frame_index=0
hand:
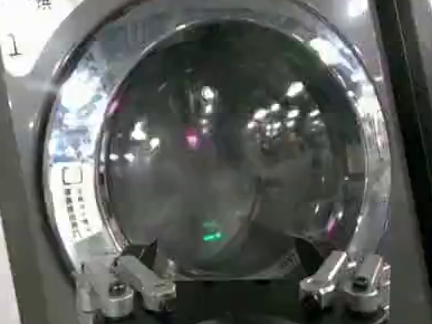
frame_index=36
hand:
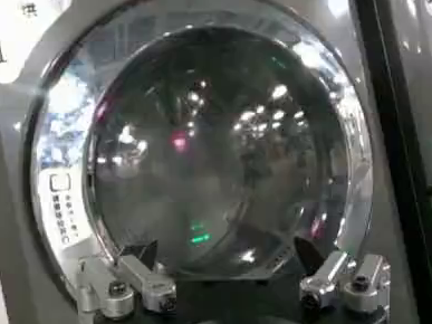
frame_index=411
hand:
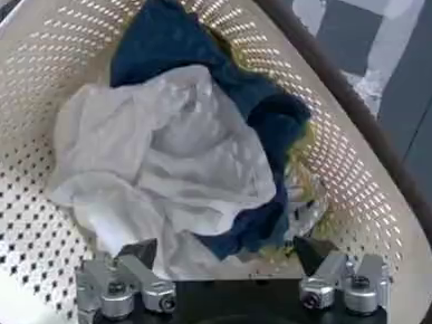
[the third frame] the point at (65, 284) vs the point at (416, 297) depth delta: 5.0 cm
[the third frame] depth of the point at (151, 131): 38.1 cm
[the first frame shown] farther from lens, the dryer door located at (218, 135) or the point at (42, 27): the dryer door located at (218, 135)
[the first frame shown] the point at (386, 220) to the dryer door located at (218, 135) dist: 31.0 cm
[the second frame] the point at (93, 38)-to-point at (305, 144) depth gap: 12.5 cm
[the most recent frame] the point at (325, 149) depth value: 39.1 cm
